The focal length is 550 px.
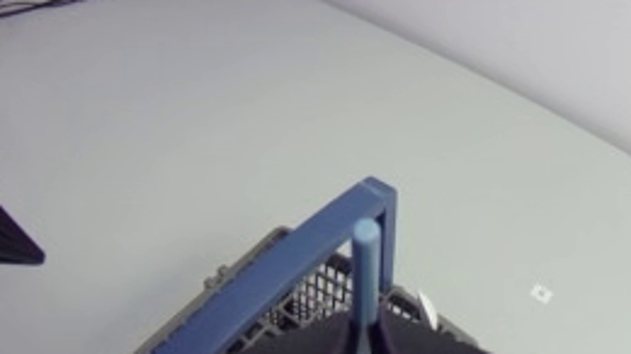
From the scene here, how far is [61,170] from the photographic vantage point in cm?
57.2

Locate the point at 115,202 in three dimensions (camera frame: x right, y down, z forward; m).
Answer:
(-0.205, 0.026, 0.537)

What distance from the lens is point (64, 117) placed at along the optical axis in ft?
2.113

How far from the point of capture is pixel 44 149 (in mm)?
600

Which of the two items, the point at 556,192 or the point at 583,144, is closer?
the point at 556,192

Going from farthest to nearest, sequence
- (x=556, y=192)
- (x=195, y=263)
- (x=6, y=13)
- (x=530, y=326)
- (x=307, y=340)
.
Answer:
(x=6, y=13) > (x=556, y=192) > (x=195, y=263) > (x=530, y=326) > (x=307, y=340)

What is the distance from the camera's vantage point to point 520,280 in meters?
0.469

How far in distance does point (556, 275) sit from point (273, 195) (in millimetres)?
285

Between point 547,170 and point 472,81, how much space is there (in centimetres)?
18.2

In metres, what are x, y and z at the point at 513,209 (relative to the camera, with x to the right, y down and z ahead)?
(0.199, 0.033, 0.533)

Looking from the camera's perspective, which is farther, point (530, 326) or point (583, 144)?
point (583, 144)

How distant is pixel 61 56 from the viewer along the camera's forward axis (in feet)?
2.469

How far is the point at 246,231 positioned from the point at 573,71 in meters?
0.439

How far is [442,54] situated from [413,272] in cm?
39.5

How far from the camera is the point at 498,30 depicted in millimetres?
675

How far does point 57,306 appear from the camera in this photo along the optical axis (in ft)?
1.457

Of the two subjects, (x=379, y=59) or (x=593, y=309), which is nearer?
(x=593, y=309)

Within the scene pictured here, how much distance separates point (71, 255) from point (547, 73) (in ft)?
1.938

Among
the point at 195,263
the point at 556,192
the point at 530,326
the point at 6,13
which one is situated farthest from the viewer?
the point at 6,13

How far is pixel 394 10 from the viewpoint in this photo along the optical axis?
0.786 meters

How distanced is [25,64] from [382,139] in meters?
0.547

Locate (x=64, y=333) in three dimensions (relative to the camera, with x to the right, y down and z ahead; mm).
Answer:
(-217, 132, 425)

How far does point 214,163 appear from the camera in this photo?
22.88 inches
